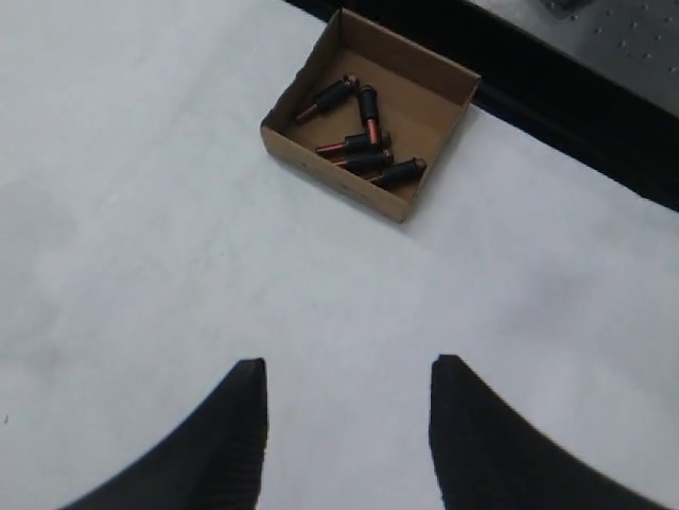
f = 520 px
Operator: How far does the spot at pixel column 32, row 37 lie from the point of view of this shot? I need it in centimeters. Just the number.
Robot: 53.4
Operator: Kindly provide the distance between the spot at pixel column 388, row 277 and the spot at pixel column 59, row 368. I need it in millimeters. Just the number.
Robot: 290
